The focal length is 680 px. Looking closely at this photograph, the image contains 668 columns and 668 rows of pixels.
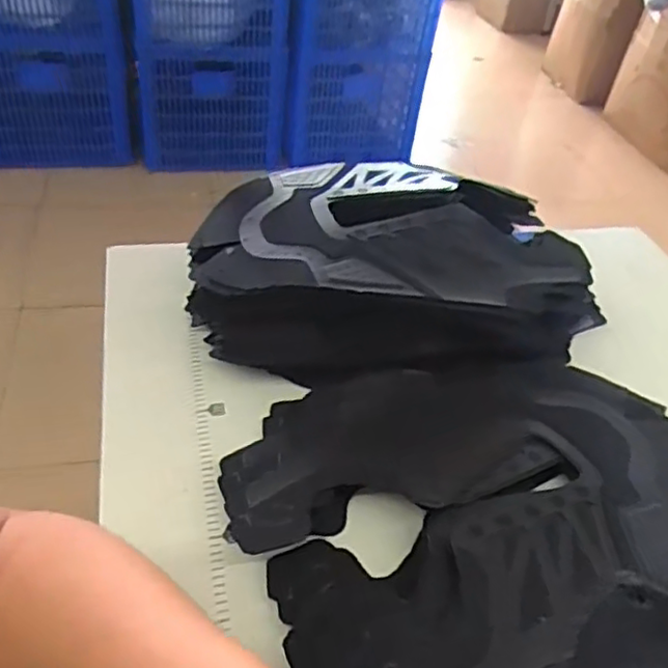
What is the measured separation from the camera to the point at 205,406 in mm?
469

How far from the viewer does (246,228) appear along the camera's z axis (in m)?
0.519

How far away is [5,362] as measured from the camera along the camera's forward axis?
173.1 cm

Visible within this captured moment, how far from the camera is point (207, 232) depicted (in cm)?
52.4

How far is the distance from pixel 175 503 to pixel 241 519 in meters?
0.046

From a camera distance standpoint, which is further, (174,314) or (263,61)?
(263,61)

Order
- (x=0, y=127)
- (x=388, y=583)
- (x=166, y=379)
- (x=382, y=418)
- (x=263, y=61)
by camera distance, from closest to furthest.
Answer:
(x=388, y=583), (x=382, y=418), (x=166, y=379), (x=0, y=127), (x=263, y=61)

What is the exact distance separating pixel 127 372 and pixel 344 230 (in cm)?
19.1

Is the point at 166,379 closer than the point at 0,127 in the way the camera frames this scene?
Yes

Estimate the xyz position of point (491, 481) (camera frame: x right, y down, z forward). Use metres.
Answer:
(0.095, 0.089, 0.413)

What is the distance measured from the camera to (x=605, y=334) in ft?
1.915

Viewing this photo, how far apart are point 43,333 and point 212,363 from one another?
1383mm

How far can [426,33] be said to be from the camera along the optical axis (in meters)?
2.529

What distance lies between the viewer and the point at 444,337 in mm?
484

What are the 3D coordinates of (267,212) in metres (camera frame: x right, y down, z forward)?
(-0.052, -0.095, 0.529)

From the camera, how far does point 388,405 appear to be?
45.7cm

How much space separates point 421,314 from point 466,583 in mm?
183

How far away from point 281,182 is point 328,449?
0.787ft

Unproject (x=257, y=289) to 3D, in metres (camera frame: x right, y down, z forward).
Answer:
(-0.052, -0.030, 0.465)

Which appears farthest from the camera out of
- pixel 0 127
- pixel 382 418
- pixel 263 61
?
pixel 263 61

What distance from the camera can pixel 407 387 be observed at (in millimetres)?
475

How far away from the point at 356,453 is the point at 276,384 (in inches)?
3.58

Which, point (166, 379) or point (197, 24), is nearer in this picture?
point (166, 379)
